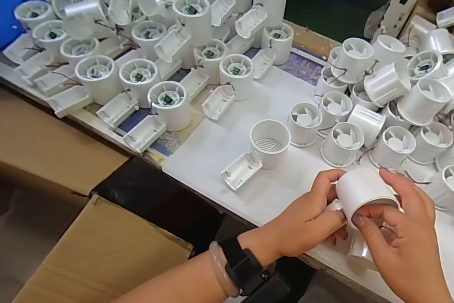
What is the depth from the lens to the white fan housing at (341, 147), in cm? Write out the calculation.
Edges: (354, 125), (330, 165)
Physical size across the view ~ 7.6 cm
Size in the image = sqrt((354 - 330)**2 + (165 - 125)**2) = 47 px
Focal length ~ 270 px
Depth = focal length * physical size / size in the image = 270 * 7.6 / 47 = 43.7 cm
